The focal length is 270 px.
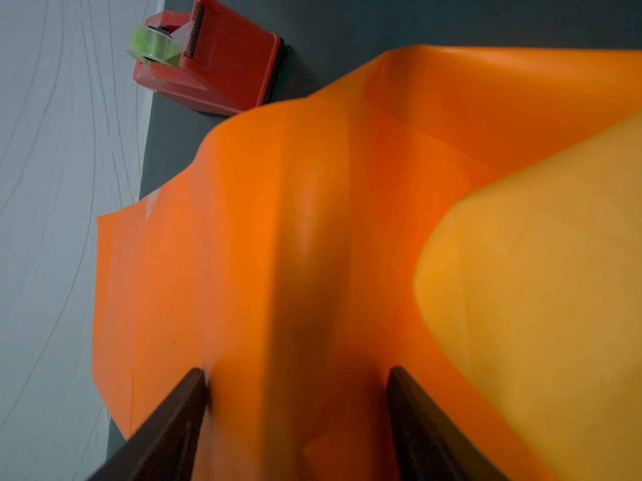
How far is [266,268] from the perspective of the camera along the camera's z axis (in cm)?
7.4

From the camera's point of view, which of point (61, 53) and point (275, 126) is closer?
point (275, 126)

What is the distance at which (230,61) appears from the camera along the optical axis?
183mm

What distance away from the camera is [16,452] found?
31.8 cm

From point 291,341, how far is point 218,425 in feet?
0.108

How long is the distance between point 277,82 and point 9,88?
392mm

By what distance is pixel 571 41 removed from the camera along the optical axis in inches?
3.90

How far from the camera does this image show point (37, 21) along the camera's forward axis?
328 millimetres

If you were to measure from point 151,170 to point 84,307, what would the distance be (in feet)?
0.719

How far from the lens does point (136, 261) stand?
145mm

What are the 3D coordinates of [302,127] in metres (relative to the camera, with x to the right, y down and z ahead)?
(-0.006, -0.032, 0.080)

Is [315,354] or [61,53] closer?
[315,354]

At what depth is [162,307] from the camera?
0.389ft

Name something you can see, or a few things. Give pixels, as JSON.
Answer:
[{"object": "paler yellowish bulge", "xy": [549, 292]}]

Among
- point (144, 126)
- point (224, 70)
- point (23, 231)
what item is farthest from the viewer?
point (144, 126)

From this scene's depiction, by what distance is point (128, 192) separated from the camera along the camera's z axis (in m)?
0.419

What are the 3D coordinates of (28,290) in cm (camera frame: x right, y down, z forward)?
(-39.4, 6.3, 32.9)

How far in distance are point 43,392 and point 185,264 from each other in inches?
17.31
